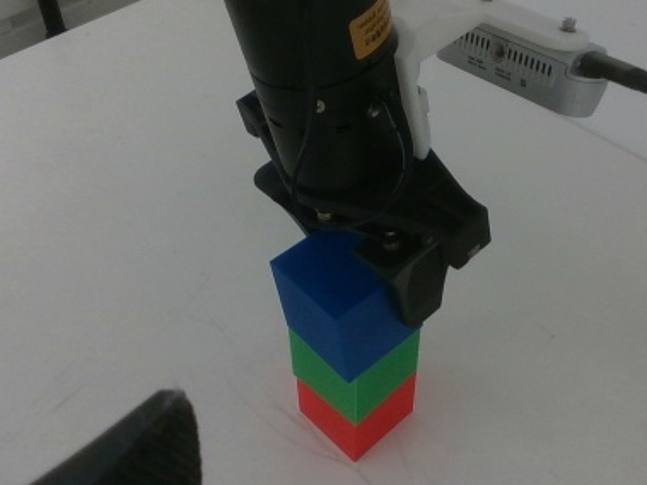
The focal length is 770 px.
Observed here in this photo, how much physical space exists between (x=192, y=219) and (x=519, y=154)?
277 mm

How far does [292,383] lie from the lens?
50.1 centimetres

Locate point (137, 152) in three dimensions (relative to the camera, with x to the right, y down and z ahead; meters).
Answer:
(-0.150, -0.073, 0.644)

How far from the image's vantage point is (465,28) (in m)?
0.298

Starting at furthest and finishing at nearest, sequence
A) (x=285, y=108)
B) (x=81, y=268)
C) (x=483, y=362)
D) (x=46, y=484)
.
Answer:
(x=81, y=268) → (x=483, y=362) → (x=285, y=108) → (x=46, y=484)

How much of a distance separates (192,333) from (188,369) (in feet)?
0.093

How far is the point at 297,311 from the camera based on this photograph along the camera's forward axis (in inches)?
15.04

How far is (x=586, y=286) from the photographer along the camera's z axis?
55.4cm

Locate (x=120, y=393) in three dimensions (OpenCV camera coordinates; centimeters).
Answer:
(-12.6, 9.4, 49.8)

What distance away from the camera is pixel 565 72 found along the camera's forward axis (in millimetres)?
290

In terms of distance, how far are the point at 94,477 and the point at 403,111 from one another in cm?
22.3

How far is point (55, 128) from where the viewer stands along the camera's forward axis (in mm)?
663

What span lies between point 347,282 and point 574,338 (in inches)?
9.37

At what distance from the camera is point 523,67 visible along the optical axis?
30.3 cm

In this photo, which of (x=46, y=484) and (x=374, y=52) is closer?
(x=46, y=484)

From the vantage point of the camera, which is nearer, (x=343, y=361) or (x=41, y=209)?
(x=343, y=361)

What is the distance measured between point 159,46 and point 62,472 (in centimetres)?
69.2

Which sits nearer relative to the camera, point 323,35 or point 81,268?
point 323,35

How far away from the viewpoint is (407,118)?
11.60 inches

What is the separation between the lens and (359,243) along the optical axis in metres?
0.341

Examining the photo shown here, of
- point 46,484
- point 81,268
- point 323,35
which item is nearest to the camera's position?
point 46,484

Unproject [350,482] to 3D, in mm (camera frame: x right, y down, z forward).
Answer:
(16, 141, 456)

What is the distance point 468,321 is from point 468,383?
5.0 centimetres
